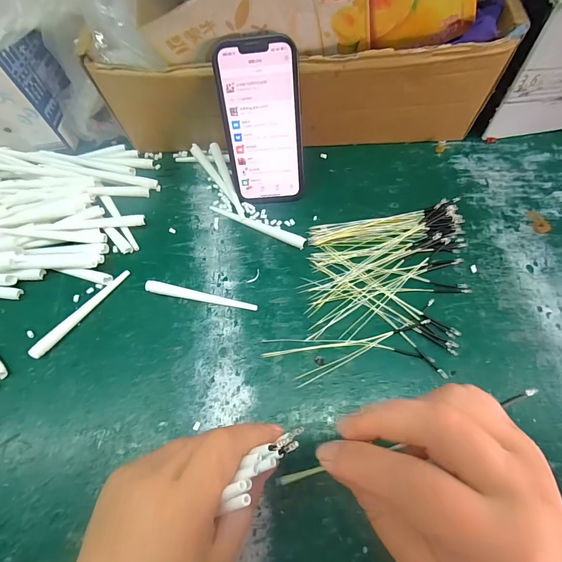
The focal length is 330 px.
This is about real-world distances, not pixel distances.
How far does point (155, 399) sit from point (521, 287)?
35.3 cm

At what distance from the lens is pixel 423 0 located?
27.6 centimetres

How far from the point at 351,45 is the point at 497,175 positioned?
0.712 feet

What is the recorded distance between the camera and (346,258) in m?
0.340

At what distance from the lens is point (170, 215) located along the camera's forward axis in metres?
0.384

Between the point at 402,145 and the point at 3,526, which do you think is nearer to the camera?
the point at 3,526

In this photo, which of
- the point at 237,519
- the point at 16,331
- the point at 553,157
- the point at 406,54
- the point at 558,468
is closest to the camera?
the point at 237,519

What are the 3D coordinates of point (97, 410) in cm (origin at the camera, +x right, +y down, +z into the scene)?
(-16.1, 11.4, 29.4)

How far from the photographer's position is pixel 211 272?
348 millimetres

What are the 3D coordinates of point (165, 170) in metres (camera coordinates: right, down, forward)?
(-0.143, -0.137, 0.414)

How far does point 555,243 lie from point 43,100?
0.573 meters

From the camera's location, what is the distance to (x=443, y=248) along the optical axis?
13.26 inches

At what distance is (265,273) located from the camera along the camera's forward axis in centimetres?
34.4

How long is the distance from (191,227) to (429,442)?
31.4 cm

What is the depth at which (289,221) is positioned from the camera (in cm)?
36.6

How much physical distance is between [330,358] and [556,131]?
0.387 m

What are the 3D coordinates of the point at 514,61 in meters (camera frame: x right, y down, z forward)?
(0.227, -0.213, 0.325)

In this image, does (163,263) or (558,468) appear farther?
(163,263)

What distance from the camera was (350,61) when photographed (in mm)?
297

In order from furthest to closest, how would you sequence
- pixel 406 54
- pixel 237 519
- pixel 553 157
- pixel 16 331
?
pixel 553 157, pixel 16 331, pixel 406 54, pixel 237 519

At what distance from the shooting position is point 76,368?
311 millimetres

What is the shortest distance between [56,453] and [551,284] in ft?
1.535

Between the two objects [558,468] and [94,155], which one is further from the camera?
[94,155]
